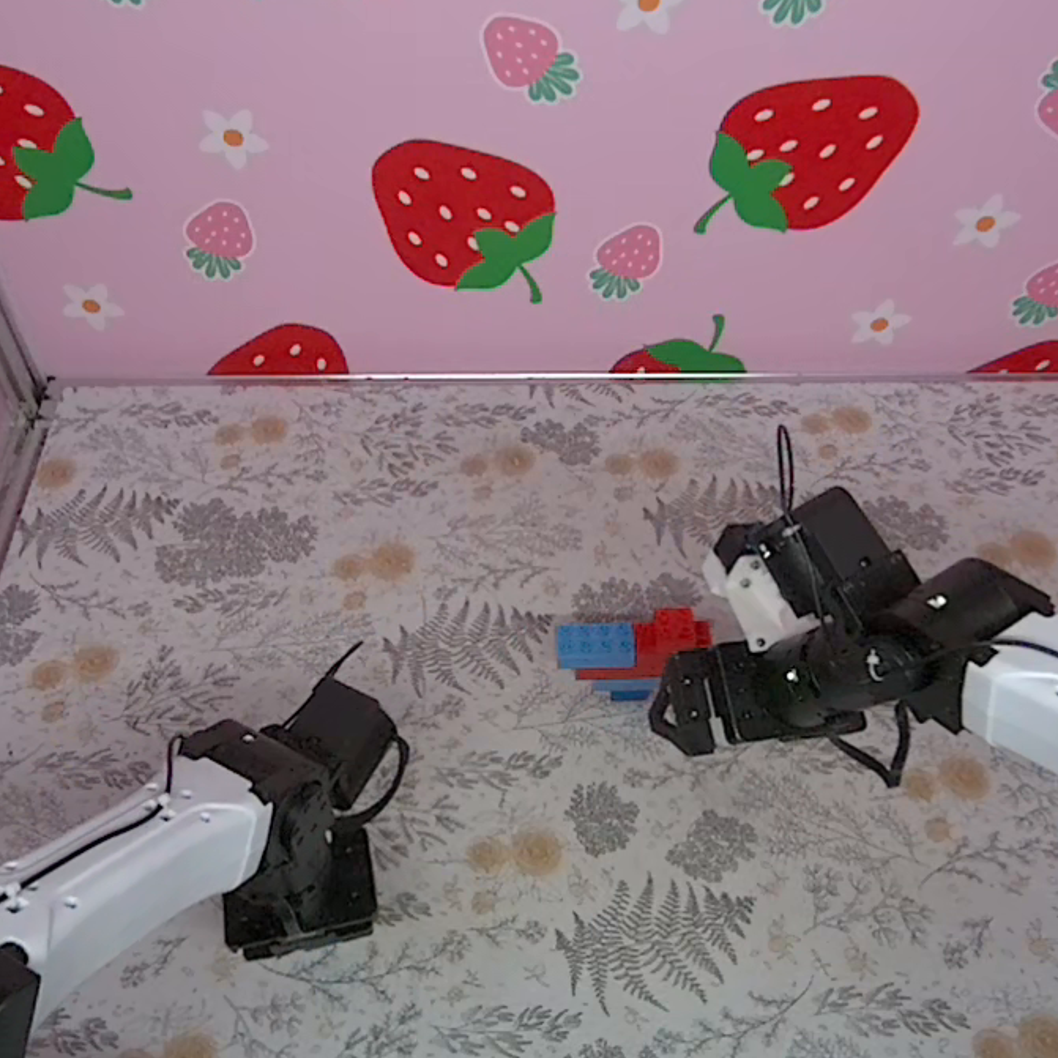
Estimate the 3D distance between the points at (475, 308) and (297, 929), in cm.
64.7
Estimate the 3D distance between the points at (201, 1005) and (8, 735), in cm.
29.4
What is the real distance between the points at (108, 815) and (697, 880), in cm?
50.3
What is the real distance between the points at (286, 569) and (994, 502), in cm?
69.6
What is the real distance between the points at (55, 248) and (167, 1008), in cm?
71.2
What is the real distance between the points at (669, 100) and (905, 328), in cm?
39.0
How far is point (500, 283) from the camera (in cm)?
118.0
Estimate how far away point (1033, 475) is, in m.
1.162
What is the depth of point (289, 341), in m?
1.230
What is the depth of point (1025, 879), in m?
0.897
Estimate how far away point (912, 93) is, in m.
1.021
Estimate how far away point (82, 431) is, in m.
1.195
